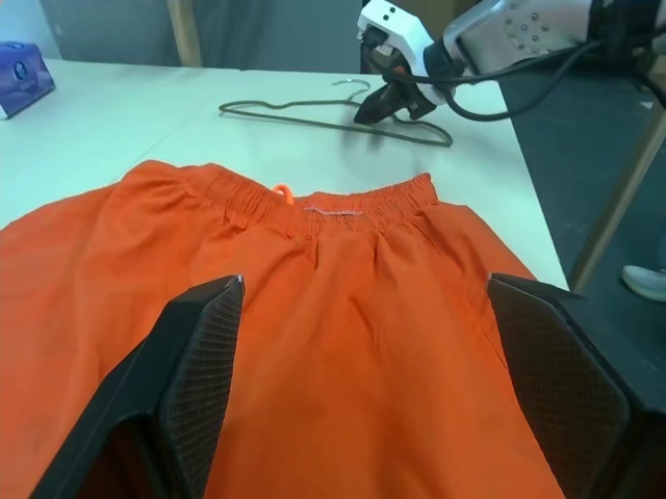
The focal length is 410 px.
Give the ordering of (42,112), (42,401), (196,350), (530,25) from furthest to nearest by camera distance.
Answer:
1. (42,112)
2. (530,25)
3. (42,401)
4. (196,350)

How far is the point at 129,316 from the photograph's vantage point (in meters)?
0.223

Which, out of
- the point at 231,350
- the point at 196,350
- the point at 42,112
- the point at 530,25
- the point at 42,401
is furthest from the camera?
the point at 42,112

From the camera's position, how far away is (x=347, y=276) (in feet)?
0.834

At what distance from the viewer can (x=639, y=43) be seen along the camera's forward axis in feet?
0.964

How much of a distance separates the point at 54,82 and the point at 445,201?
60.8 centimetres

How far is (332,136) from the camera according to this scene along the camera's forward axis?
1.489ft

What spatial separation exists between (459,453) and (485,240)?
0.136 m

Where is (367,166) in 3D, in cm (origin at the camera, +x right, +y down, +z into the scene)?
(3.4, -8.4, 40.2)

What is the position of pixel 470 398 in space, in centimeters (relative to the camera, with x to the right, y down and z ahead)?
(6.2, 6.5, 18.4)

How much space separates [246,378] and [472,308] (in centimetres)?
13.5

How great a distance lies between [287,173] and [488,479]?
1.002 ft

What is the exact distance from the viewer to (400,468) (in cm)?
16.9

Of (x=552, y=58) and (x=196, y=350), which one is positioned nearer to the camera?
(x=196, y=350)

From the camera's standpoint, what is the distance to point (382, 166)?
40.1cm

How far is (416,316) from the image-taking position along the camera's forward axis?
0.213m

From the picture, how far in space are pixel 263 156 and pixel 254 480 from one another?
1.057ft

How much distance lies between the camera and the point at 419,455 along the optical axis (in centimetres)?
16.9

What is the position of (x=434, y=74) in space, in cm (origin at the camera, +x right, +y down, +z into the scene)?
(9.7, -17.0, 38.8)

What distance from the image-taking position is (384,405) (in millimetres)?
189

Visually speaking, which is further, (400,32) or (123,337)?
(400,32)

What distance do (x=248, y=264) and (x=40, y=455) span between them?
13.1cm

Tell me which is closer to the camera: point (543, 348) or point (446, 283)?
point (543, 348)
